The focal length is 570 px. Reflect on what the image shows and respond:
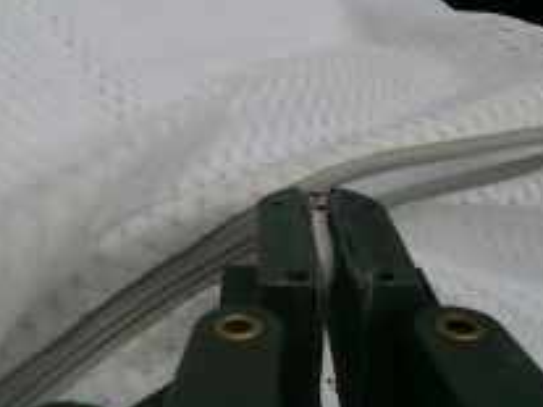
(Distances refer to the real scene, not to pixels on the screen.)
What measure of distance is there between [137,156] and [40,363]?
6.1cm

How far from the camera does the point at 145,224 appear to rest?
118 mm

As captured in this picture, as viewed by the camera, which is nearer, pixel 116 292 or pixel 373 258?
pixel 373 258

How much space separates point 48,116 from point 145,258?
0.271ft

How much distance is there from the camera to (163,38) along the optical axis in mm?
230

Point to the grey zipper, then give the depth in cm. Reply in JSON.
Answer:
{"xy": [100, 316], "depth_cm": 11.4}

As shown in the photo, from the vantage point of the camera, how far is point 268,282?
0.08 m

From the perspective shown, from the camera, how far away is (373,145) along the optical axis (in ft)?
0.48

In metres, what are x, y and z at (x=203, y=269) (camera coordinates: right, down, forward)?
(-0.015, 0.014, 0.122)

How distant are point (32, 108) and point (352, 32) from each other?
0.609 ft

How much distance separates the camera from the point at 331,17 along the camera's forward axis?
310 millimetres

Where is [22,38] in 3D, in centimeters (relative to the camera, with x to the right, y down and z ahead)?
(-8.6, -5.7, 19.3)

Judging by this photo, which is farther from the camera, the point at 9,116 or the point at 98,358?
the point at 9,116

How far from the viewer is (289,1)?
0.30m

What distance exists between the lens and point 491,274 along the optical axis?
19.7 cm

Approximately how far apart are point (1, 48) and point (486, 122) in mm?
153

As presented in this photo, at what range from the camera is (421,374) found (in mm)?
69
